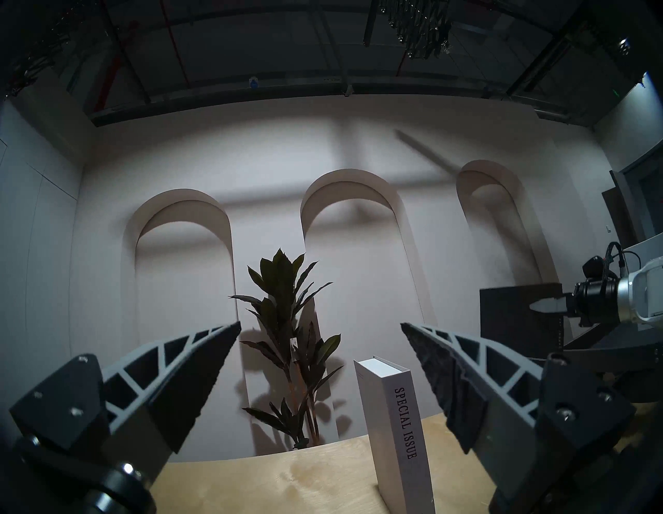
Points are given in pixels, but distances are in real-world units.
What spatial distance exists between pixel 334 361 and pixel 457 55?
4931mm

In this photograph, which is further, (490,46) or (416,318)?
(490,46)

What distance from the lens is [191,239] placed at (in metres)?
1.85

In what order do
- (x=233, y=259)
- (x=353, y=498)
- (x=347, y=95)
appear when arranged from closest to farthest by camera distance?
(x=353, y=498) → (x=233, y=259) → (x=347, y=95)

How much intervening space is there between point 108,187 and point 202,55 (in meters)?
2.62

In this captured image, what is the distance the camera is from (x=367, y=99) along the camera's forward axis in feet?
7.14

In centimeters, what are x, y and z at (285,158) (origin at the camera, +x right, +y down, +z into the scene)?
(-31.0, -74.6, 191.3)

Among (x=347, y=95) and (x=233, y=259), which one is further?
(x=347, y=95)

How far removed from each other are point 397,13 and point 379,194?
4.236 feet

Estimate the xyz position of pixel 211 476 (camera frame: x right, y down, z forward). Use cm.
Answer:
(-28.5, 55.5, 52.7)

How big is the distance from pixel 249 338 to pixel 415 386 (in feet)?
3.96

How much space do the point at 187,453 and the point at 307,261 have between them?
1571 millimetres

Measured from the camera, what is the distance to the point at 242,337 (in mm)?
1531

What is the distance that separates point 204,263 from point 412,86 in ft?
8.22

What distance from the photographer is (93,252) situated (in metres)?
1.54

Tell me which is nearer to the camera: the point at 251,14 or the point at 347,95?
the point at 347,95

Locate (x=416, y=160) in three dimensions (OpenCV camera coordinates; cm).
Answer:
(75.7, -79.1, 203.3)

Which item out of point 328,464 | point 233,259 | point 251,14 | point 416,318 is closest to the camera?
point 328,464

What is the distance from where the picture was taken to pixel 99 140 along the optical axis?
179.3 cm

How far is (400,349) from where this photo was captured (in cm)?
177.6

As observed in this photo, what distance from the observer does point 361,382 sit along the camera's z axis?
44.0 cm

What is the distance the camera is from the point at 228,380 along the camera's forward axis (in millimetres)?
1591

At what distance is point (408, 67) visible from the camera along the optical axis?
3.80 m
